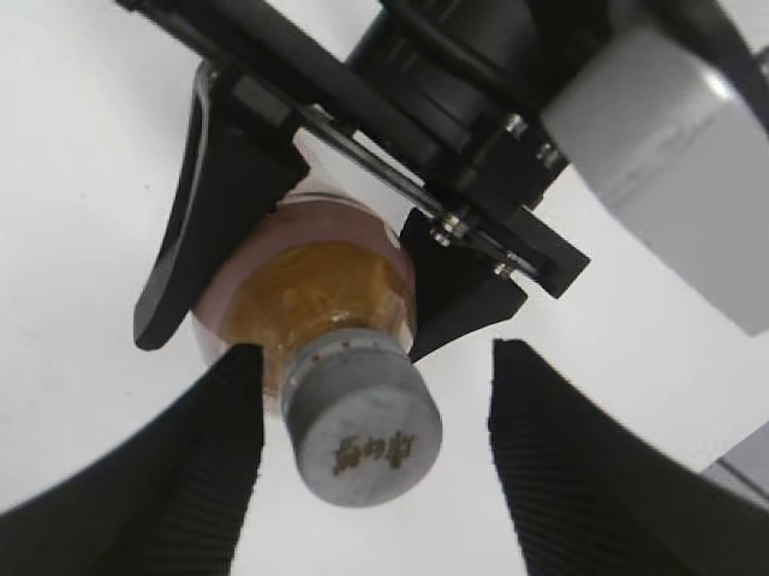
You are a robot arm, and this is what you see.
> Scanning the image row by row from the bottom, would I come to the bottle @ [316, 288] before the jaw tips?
No.
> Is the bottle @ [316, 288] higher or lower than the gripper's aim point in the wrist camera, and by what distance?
About 0.4 inches up.
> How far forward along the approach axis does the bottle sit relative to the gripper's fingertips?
About 1.0 inches, forward only.
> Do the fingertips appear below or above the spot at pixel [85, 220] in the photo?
The fingertips appear below the spot at pixel [85, 220] in the photo.
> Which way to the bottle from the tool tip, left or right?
Looks like left.
